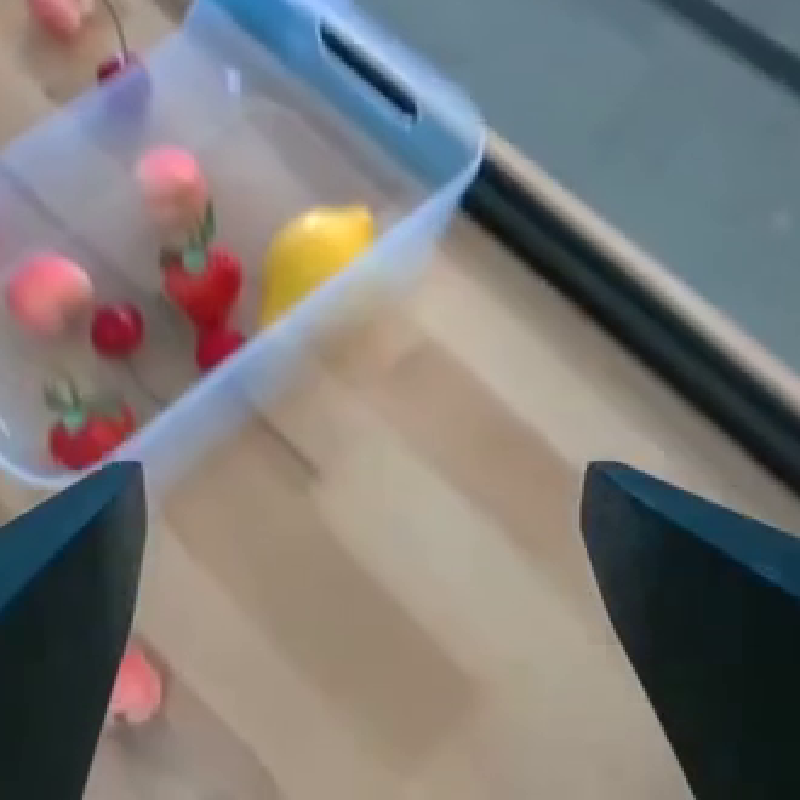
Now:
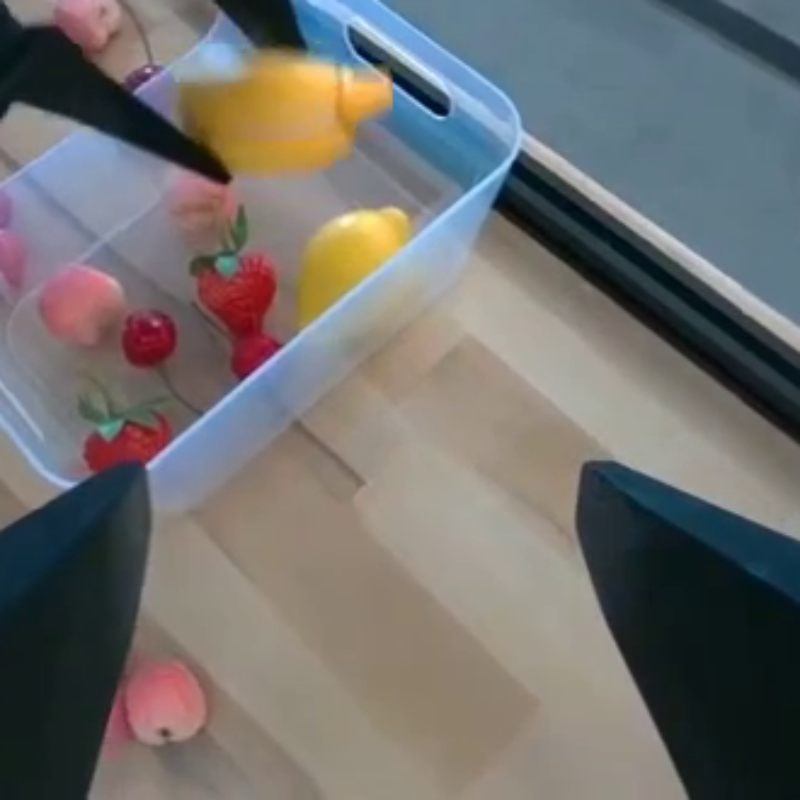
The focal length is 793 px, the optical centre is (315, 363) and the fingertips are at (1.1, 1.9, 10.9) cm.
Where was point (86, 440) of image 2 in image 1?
[50, 429]
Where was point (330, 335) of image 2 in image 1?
[296, 332]
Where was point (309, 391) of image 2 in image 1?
[273, 387]
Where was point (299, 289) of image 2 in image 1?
[264, 285]
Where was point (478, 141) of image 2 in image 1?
[444, 146]
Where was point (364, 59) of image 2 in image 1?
[337, 59]
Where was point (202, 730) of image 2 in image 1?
[158, 714]
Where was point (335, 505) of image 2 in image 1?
[294, 499]
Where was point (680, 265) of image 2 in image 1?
[637, 273]
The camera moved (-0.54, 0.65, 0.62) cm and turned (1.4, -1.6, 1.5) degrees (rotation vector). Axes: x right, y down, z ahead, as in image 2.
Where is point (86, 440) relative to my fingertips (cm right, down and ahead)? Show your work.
Match in image 1: (50, 429)
Lens distortion: small, but the point shifts too little to triangulate reliably
Depth by eye ≈ 28.9 cm
Right of the camera = (x - centre x) * depth / focal length = (86 - 315) * 28.9 / 793 = -8.3 cm
Down from the camera = (y - centre y) * depth / focal length = (440 - 363) * 28.9 / 793 = 2.8 cm
From the fingertips = (right, down, depth) - fingertips = (-8.3, 2.8, 28.9) - (1.1, 1.9, 10.9) = (-9.4, 0.9, 18.0) cm
Would closing now pinch that exact spot? no
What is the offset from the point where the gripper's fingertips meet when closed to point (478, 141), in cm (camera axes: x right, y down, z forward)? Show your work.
Match in image 1: (444, 146)
Lens distortion: small
Without the rotation = (444, 146) rotated by (-1.4, 1.6, -1.5) degrees = (460, 162)
Disparity in y = 162 - 141 = 21 px
Pixels from centre = 162 - 363 = -201 px
Depth = (focal length * move down - pixels from centre * move ahead) / disparity = (793 * 0.65 - (-201) * 0.62) / 21 = (515.45 - (-124.62)) / 21 = 640.07 / 21 = 30.5 cm
Right of the camera = (x - centre x) * depth / focal length = (478 - 315) * 30.5 / 793 = 6.3 cm
Down from the camera = (y - centre y) * depth / focal length = (141 - 363) * 30.5 / 793 = -8.5 cm
From the fingertips = (right, down, depth) - fingertips = (6.3, -8.5, 30.5) - (1.1, 1.9, 10.9) = (5.2, -10.4, 19.6) cm
Would closing now pinch that exact spot? no
